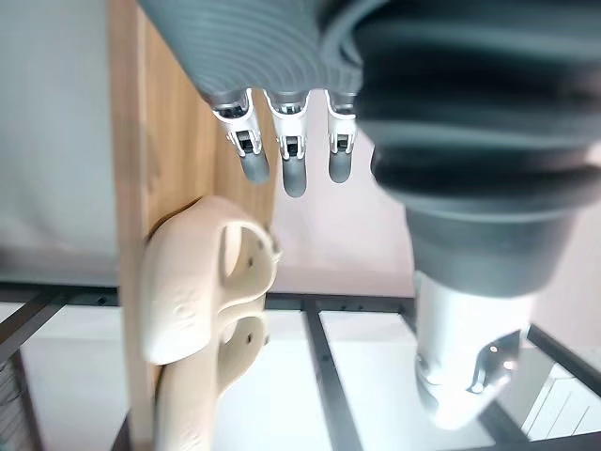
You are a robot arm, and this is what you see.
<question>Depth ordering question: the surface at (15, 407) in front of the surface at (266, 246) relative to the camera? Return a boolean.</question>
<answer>false</answer>
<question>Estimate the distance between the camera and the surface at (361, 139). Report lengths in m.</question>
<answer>Approximately 0.415 m.</answer>
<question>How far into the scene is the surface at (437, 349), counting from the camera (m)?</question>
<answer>It's about 0.069 m away.</answer>
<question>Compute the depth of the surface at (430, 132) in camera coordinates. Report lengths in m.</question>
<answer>Its depth is about 0.047 m.</answer>
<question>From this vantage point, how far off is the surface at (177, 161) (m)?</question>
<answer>The depth is 0.171 m.</answer>
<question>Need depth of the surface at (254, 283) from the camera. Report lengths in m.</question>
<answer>Approximately 0.265 m.</answer>
